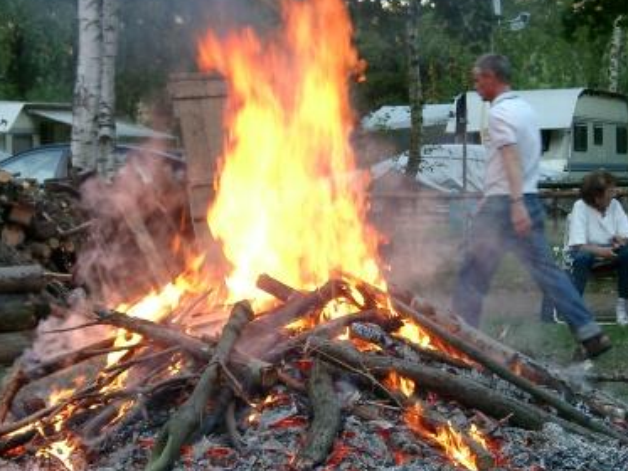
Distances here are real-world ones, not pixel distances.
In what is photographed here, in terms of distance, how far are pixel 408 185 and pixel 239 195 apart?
441 inches

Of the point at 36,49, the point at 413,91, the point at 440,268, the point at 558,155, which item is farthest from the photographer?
the point at 36,49

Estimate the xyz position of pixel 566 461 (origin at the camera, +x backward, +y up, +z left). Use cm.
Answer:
(-565, -107, -119)

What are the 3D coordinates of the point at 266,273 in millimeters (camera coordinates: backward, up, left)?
(-7311, -234, 292)

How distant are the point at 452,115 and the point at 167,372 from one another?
22.3 meters

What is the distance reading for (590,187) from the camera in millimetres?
11392

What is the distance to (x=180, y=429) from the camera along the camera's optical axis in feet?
18.6

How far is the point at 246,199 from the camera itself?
7.82 m

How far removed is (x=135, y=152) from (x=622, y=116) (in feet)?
71.8

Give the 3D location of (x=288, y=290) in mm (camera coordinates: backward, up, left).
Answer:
(-6952, -321, 149)

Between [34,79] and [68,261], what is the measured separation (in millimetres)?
37676

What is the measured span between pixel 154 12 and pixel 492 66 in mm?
23658

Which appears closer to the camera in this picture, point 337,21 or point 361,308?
point 361,308

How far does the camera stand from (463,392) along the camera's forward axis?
6058 millimetres

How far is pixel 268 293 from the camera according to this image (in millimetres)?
7091

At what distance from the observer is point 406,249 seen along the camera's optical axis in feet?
51.8

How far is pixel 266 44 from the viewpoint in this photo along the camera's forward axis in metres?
8.32

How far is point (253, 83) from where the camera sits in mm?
8116

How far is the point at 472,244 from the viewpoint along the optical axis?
8090 millimetres

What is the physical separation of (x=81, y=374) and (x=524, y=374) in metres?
2.58

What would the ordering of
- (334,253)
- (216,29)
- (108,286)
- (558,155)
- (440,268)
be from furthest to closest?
(558,155), (440,268), (108,286), (216,29), (334,253)

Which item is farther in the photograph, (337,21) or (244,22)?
(244,22)

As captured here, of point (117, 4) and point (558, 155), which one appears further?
point (558, 155)
